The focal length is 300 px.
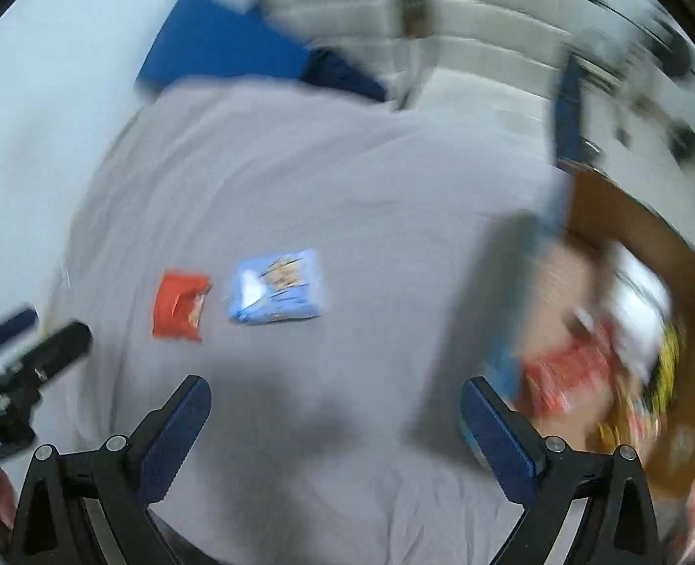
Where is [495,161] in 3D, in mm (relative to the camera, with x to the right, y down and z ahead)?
(171, -139, 298)

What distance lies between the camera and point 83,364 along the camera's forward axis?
0.358 meters

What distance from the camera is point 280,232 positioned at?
0.334 meters

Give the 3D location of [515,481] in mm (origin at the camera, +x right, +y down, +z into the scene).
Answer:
(47, 54, 61)

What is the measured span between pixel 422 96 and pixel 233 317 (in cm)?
73.5

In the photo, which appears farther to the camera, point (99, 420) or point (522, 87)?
point (522, 87)

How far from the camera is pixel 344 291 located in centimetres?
30.6

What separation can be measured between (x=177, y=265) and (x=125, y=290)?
11.7 cm

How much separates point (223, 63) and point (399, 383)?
737mm

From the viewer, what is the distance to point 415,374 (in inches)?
10.79

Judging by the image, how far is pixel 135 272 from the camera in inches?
14.54

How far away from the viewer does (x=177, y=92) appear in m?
0.418

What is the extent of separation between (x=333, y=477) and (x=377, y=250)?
241 millimetres

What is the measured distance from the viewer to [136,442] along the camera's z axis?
2.26 inches

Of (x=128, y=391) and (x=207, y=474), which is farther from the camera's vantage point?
(x=128, y=391)

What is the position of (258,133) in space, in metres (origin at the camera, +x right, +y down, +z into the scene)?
(-0.122, -0.209, 0.372)

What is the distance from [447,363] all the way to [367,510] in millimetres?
179

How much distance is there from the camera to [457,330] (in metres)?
0.274

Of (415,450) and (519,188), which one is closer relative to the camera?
(415,450)

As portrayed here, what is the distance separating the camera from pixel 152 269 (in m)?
0.363

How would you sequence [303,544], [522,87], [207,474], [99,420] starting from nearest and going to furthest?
[303,544], [207,474], [99,420], [522,87]

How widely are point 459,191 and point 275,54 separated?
65.4cm

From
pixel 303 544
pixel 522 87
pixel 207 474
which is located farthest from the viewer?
pixel 522 87
